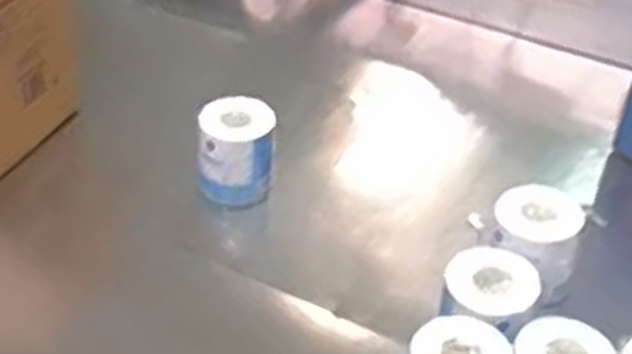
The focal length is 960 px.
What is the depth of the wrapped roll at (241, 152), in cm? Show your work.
Edges: (236, 94), (236, 209)
Actual span ≈ 15.8 cm
Span in the image = 209 - 94 = 115 px
Distance from the camera = focal length * actual span / span in the image = 960 * 15.8 / 115 = 131.9 cm
